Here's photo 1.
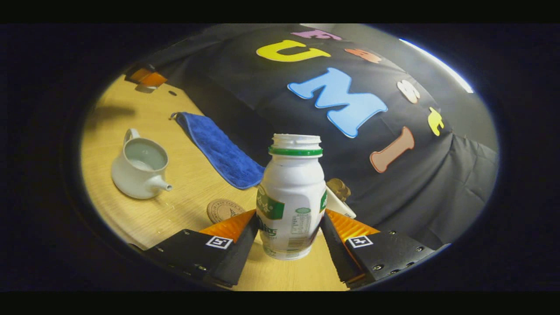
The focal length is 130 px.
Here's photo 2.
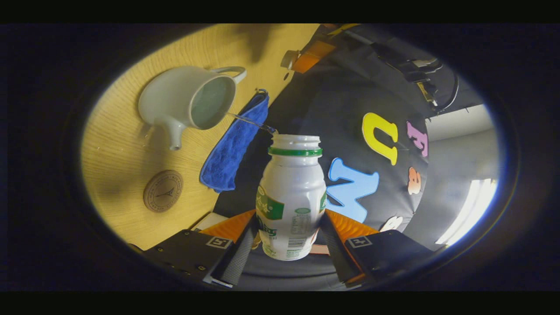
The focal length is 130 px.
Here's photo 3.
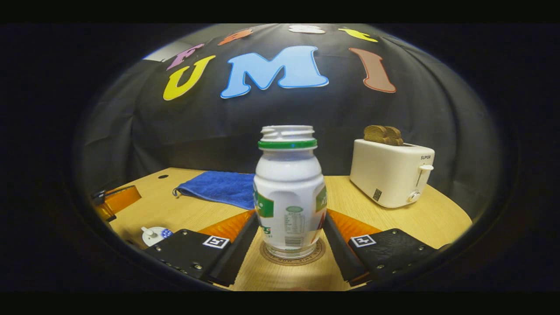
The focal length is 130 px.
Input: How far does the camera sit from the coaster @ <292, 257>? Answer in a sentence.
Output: The range from the camera to the coaster @ <292, 257> is 0.122 m.
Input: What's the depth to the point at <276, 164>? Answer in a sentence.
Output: The point at <276, 164> has a depth from the camera of 0.094 m.
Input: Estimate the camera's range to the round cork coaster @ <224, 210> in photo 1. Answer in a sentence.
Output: Relative to the camera, the round cork coaster @ <224, 210> in photo 1 sits at a depth of 0.213 m.
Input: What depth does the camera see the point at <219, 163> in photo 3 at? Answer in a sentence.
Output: Along the camera's viewing axis, the point at <219, 163> in photo 3 is 0.475 m out.
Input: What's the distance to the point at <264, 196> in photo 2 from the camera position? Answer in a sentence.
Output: The point at <264, 196> in photo 2 is at a depth of 0.106 m.
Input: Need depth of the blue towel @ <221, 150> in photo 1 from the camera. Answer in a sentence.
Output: From where the picture was taken, the blue towel @ <221, 150> in photo 1 is about 0.327 m away.
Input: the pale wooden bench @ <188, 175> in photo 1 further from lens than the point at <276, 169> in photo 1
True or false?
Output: True
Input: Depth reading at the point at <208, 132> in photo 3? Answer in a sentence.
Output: The point at <208, 132> in photo 3 appears at a camera distance of 0.426 m.
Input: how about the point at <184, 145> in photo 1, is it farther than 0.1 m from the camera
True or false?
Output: True
